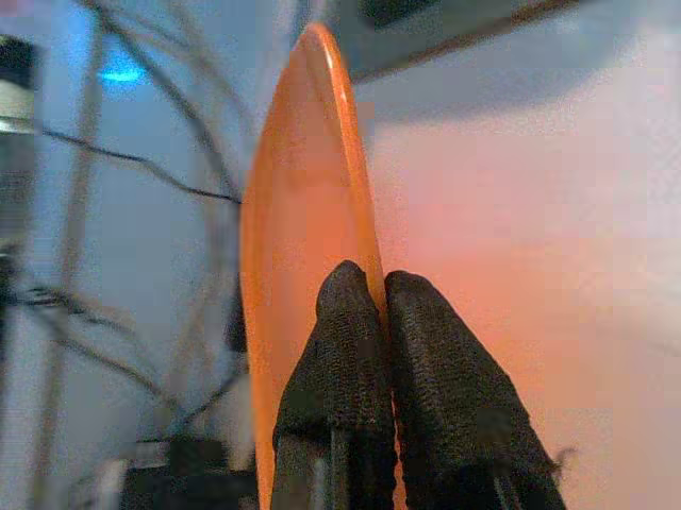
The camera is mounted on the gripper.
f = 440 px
The depth at the spot at pixel (56, 322) is 44.9 centimetres.
The camera is separated from the spot at pixel (384, 377) by 6.8 centimetres.
Measured from the camera, the spot at pixel (218, 355) sits behind the spot at pixel (571, 116) by 32.7 centimetres.
The spot at pixel (404, 355) lies at roughly 7.1 centimetres from the camera.
Looking at the spot at pixel (109, 74) and the spot at pixel (499, 85), what sits nearer the lens is the spot at pixel (499, 85).
The spot at pixel (499, 85) and the spot at pixel (384, 377) sit about 19.6 centimetres from each other.
